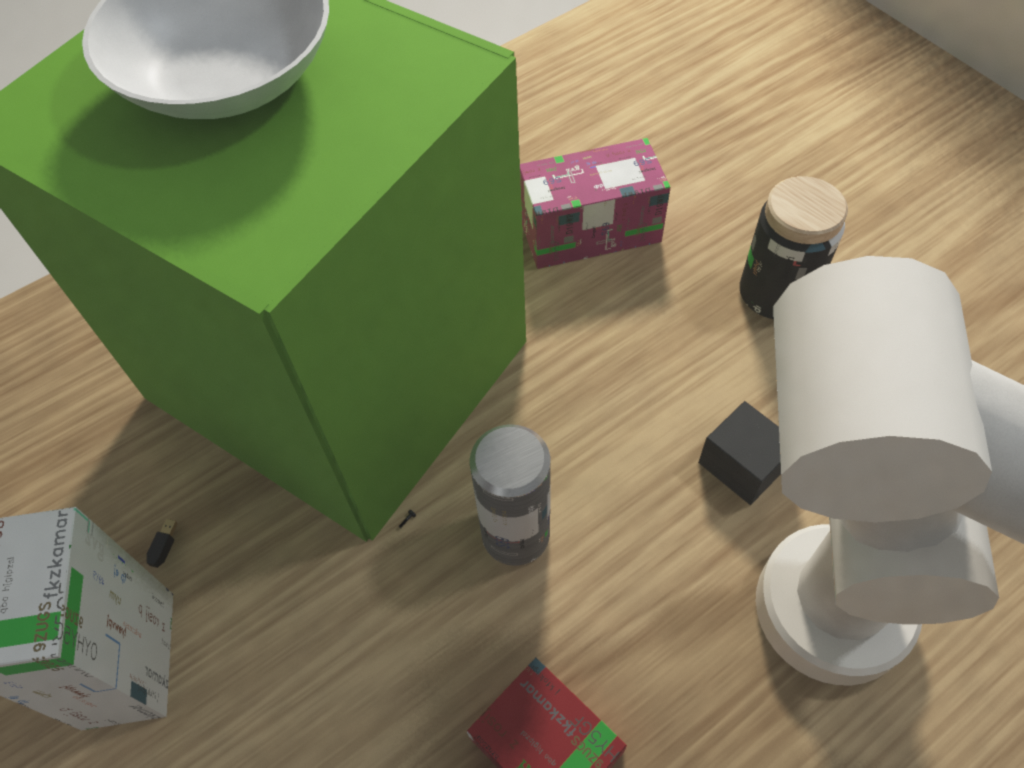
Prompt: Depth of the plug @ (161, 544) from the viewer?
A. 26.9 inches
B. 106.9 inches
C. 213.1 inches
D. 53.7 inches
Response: A

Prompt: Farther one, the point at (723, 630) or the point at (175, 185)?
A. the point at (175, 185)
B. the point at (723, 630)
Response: B

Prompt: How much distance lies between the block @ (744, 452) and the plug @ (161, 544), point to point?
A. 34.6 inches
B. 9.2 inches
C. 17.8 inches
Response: C

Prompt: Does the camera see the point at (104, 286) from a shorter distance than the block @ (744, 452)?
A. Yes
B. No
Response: A

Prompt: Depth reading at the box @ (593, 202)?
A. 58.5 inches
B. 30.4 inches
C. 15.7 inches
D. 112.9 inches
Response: B

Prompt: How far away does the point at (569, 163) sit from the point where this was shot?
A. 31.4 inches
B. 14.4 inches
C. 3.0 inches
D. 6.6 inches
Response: A

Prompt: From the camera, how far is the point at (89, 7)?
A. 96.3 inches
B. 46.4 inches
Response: A

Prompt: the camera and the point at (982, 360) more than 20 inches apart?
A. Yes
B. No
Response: A

